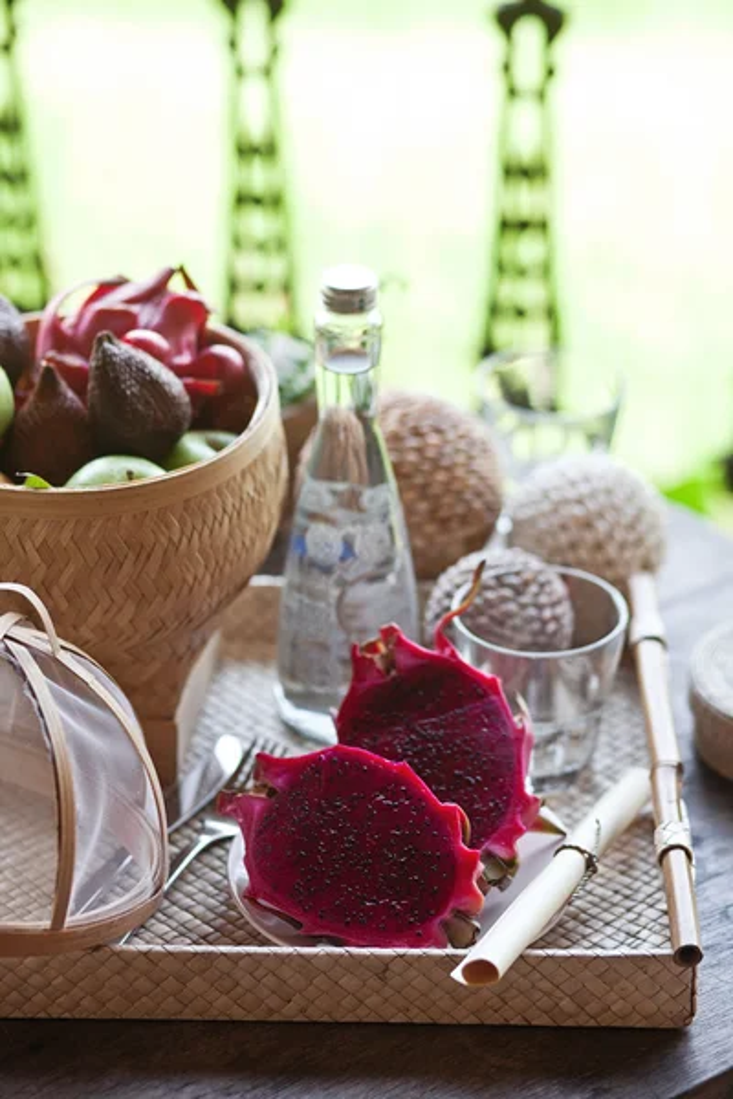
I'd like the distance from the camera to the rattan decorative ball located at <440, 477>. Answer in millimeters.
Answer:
Seen from the camera, the rattan decorative ball located at <440, 477> lies at a depth of 1200mm.
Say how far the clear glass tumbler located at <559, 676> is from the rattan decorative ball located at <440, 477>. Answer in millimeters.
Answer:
The distance of the clear glass tumbler located at <559, 676> from the rattan decorative ball located at <440, 477> is about 165mm.
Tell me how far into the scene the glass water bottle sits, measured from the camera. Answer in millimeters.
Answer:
Seen from the camera, the glass water bottle lies at a depth of 1107mm.
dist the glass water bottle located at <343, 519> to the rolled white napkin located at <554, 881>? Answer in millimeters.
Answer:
The vector from the glass water bottle located at <343, 519> to the rolled white napkin located at <554, 881> has a length of 228mm.
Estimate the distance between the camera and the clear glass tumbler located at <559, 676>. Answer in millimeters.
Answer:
Seen from the camera, the clear glass tumbler located at <559, 676> lies at a depth of 1078mm.
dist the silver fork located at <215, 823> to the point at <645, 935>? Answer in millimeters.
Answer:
The direct distance between the silver fork located at <215, 823> and the point at <645, 935> works out to 202mm.
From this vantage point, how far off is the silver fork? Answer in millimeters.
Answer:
The scene depth at the silver fork is 1047mm.
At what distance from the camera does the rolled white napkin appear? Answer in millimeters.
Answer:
The distance between the lens and the rolled white napkin is 968mm.
